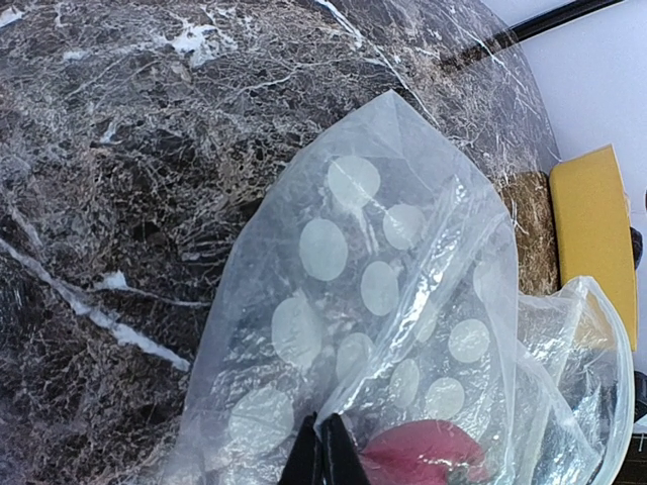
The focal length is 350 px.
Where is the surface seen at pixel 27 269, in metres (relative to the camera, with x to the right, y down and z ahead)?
(-0.096, 0.008, 0.088)

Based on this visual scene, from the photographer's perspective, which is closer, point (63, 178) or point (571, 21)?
point (63, 178)

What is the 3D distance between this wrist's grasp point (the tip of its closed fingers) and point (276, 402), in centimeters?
4.5

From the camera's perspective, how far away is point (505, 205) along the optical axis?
0.311 meters

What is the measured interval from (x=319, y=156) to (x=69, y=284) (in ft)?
0.408

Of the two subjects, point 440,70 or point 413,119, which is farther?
point 440,70

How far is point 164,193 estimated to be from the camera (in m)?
0.122

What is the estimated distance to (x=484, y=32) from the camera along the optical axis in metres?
0.402

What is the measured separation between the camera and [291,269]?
149mm

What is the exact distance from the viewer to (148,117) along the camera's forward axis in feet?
0.397

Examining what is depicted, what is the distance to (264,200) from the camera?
0.148 m

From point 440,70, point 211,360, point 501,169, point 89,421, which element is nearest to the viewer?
point 89,421

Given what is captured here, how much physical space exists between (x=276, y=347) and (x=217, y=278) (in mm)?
37

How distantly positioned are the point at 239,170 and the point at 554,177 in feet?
1.633

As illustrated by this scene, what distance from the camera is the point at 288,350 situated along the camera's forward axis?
140mm

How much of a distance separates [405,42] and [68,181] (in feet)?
0.858

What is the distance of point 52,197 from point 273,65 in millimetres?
123

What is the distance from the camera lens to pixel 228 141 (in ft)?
0.464

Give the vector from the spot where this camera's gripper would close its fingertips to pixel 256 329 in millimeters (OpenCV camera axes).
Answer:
(-26, -19, 45)

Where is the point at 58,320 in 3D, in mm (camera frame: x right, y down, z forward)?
(-86, 26, 93)

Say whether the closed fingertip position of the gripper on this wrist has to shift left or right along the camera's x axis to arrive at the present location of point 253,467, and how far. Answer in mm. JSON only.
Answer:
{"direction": "left", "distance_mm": 28}

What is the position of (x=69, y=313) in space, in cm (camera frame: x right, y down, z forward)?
(-8.3, 2.4, 9.5)

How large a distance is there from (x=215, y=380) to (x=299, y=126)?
0.403 feet

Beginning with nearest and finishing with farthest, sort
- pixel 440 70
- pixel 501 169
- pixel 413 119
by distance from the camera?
1. pixel 413 119
2. pixel 440 70
3. pixel 501 169

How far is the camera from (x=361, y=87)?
0.658 feet

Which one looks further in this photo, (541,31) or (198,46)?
(541,31)

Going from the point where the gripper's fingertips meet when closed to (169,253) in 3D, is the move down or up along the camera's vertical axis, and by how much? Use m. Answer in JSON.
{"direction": "up", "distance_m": 0.051}
